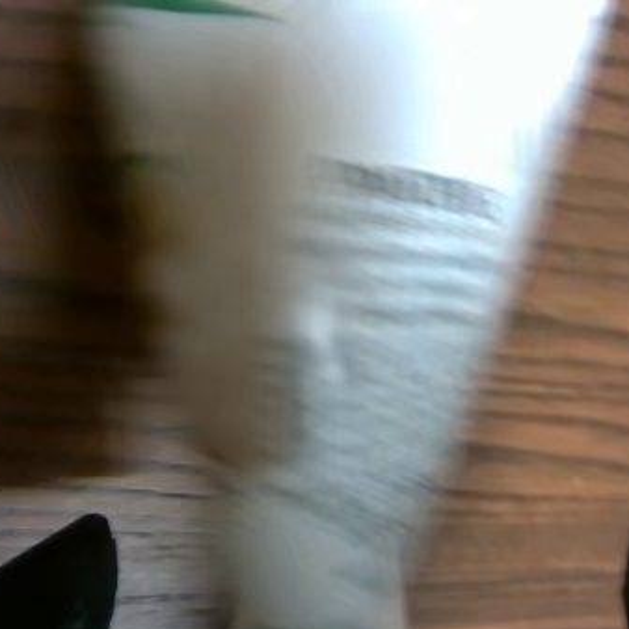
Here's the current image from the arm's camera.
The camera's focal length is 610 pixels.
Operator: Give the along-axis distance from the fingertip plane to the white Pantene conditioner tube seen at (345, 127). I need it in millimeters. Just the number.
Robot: 44
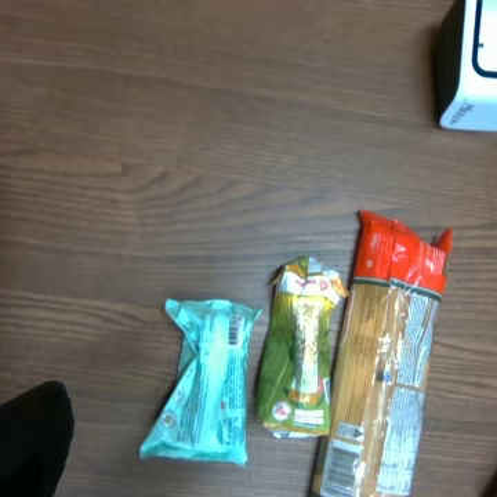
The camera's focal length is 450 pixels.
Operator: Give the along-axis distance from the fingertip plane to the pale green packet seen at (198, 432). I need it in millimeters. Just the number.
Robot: 172
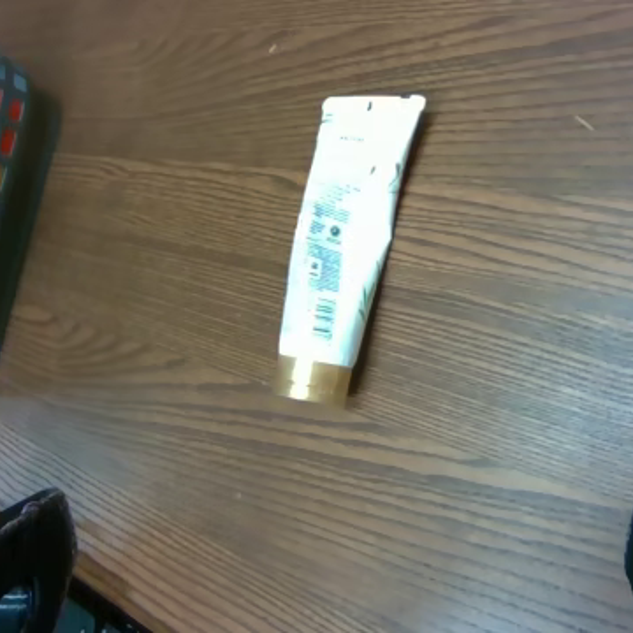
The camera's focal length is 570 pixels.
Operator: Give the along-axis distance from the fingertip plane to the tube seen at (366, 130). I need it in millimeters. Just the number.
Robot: 328
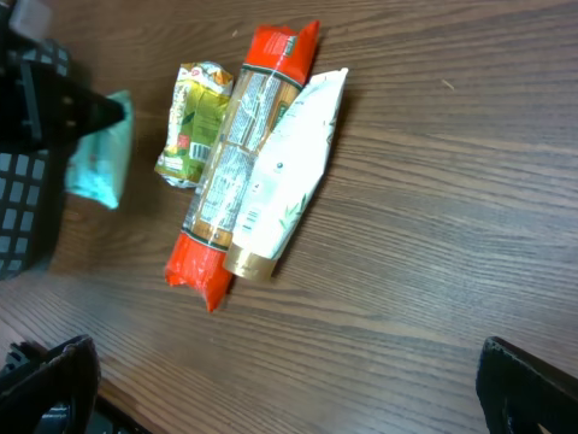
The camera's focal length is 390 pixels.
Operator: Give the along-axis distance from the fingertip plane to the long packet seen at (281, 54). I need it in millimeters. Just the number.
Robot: 344
